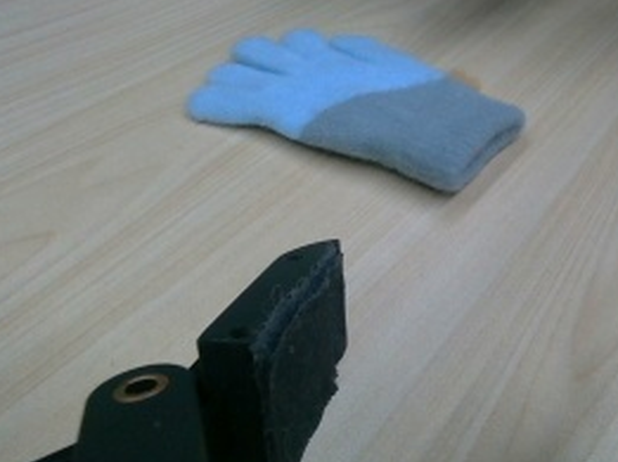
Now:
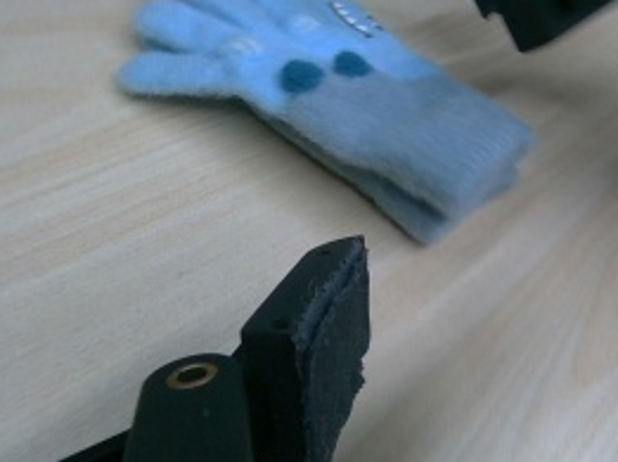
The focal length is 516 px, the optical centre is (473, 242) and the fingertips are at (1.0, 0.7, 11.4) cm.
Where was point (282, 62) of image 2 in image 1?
[312, 90]
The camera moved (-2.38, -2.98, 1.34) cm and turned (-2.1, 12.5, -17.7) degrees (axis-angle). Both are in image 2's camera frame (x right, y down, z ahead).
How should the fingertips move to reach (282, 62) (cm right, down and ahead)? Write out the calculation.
Same point in image 1: (312, 90)
Lens distortion: small
With the camera's turn undone = (312, 90) rotated by (2.1, -12.5, 17.7) degrees = (241, -10)
Parallax in y = -10 - 62 = -72 px
Pixels from centre = -10 - 242 = -252 px
Depth = (focal length * move down - pixels from centre * move ahead) / parallax = (516 * (-2.98) - (-252) * 1.34) / (-72) = (-1537.68 - (-337.68)) / (-72) = -1200 / (-72) = 16.7 cm
Right of the camera = (x - centre x) * depth / focal length = (282 - 473) * 16.7 / 516 = -6.2 cm
Down from the camera = (y - centre y) * depth / focal length = (62 - 242) * 16.7 / 516 = -5.8 cm
From the fingertips = (right, down, depth) - fingertips = (-6.2, -5.8, 16.7) - (1.0, 0.7, 11.4) = (-7.2, -6.5, 5.3) cm
Is that point where the fingertips would close? no
